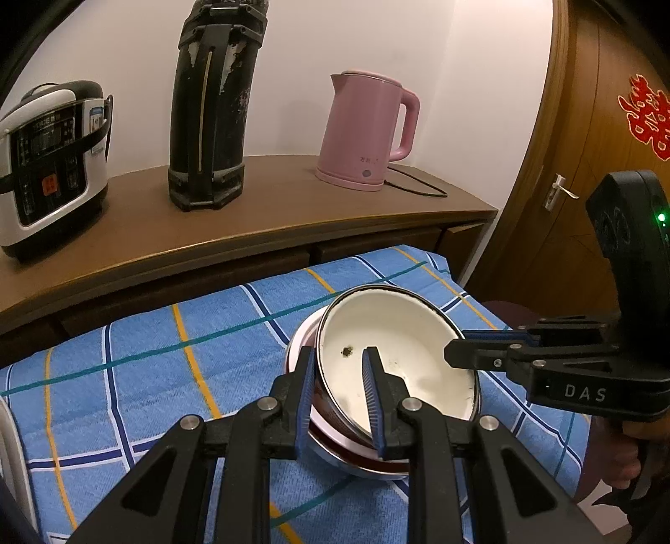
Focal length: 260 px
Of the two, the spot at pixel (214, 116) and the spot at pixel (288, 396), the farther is the spot at pixel (214, 116).
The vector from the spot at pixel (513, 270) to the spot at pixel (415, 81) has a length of 793 millimetres.
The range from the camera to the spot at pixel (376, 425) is 78 millimetres.
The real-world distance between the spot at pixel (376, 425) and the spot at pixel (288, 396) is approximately 32 millimetres.
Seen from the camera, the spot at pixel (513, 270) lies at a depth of 832 millimetres.
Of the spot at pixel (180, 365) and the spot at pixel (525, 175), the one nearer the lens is the spot at pixel (180, 365).
